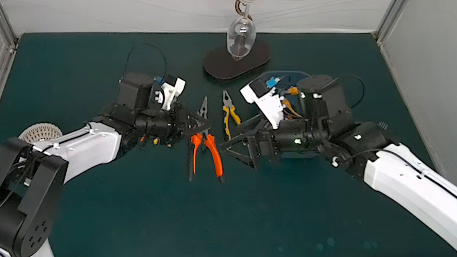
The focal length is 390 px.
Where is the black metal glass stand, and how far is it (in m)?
(220, 65), 1.152 m
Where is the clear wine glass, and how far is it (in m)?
(242, 34), 0.980 m
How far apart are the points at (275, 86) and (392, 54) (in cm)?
75.8
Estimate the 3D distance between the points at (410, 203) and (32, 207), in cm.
48.4
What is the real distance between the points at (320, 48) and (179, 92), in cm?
55.6
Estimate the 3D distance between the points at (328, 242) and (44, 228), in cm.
62.6
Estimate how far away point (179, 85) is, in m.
0.87
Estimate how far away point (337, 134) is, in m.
0.62
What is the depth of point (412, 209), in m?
0.52
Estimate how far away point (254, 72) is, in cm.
114.6
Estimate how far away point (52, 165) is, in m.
0.49
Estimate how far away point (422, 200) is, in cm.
49.3
